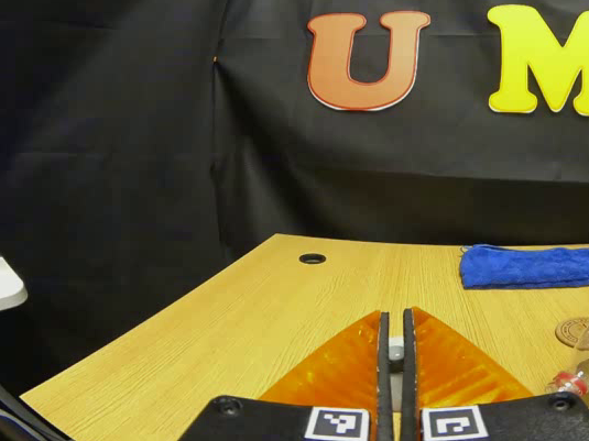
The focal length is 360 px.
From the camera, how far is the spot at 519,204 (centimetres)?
64.4
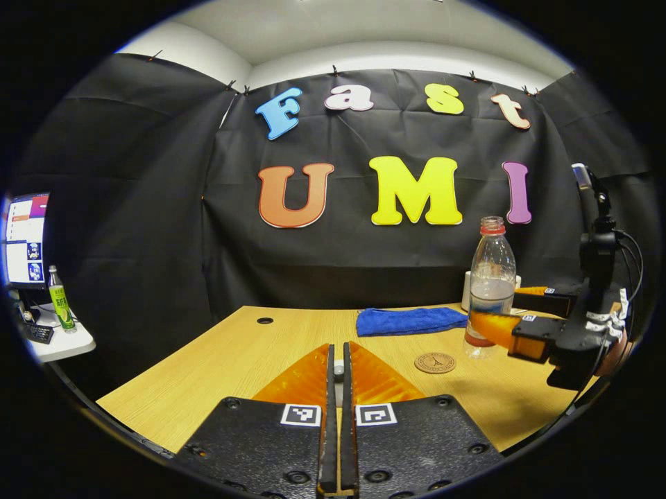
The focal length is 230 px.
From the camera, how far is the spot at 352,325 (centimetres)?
62.6
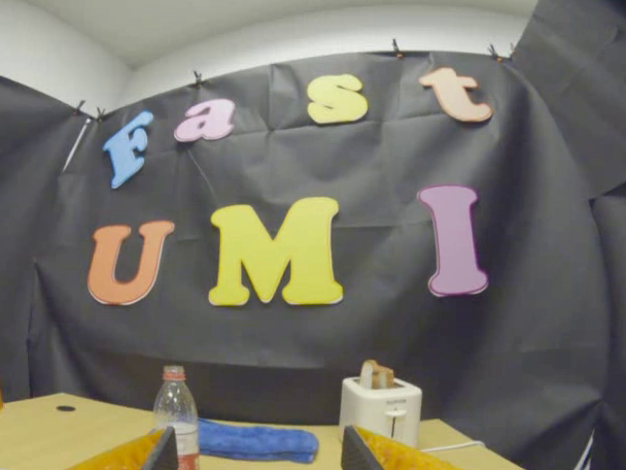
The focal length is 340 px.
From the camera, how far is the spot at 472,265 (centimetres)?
72.4
